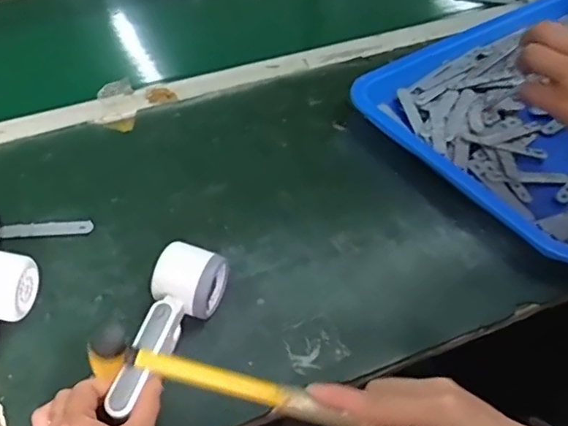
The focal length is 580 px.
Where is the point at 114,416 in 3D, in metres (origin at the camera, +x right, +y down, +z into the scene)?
(-0.127, 0.152, 0.418)

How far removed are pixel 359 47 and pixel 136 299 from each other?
0.51 m

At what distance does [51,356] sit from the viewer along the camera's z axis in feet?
1.60

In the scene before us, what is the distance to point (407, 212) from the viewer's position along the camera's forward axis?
65.1 cm

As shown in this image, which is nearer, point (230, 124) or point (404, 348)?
point (404, 348)

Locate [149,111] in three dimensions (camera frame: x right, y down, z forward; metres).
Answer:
(-0.167, -0.126, 0.709)

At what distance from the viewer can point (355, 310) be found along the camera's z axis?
21.35 inches

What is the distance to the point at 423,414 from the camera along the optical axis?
0.36 m

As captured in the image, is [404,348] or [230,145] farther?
[230,145]

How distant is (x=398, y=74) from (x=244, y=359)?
1.477 feet

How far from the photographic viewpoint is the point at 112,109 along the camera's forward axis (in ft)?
2.31

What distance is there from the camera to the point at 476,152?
2.306 ft

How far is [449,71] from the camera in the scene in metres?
0.81

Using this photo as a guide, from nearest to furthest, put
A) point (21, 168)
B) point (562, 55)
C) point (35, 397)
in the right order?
point (35, 397) < point (562, 55) < point (21, 168)

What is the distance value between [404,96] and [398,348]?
1.181 ft

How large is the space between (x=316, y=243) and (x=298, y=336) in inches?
4.61

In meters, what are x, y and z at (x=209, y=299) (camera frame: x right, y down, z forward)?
(-0.068, 0.077, 0.514)

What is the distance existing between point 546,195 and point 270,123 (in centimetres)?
32.0

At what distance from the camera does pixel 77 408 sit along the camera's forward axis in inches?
16.00

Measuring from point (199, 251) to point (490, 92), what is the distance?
459 mm

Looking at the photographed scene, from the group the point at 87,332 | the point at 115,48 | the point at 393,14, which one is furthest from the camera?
the point at 393,14

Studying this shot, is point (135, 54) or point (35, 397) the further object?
point (135, 54)

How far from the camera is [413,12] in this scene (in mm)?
1656
